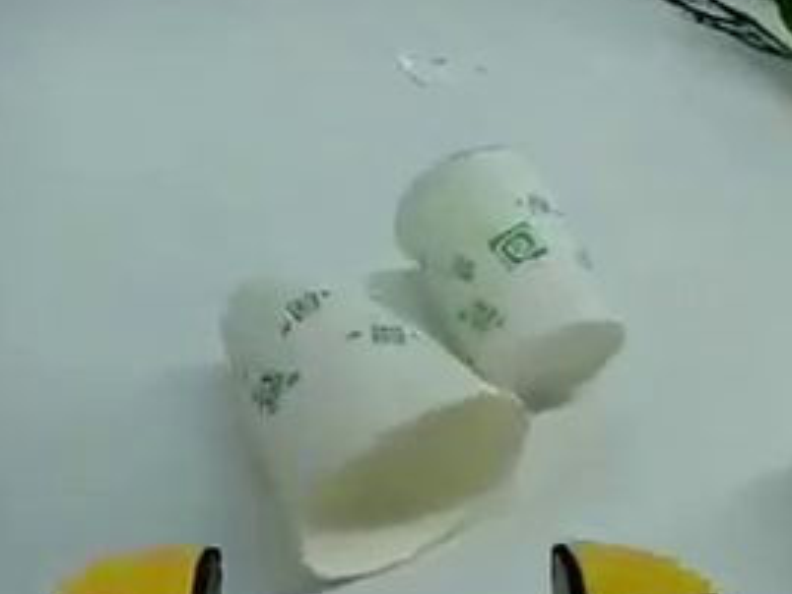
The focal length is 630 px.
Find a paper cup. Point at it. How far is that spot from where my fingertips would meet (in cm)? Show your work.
Where the fingertips would meet: pixel (375, 499), depth ≈ 12.4 cm
Paper cup: pixel (379, 435), depth ≈ 14.2 cm
Forward = object depth − fingertip depth = 14.2 − 12.4 = 1.8 cm
Right of the fingertips ≈ 0.1 cm
Down from the fingertips ≈ -0.9 cm
Distance = √(forward² + right² + down²) = √(1.8² + 0.1² + (-0.9)²) = 2.0 cm
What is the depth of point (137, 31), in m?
0.49
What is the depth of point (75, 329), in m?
0.24
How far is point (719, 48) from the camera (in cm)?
72.0
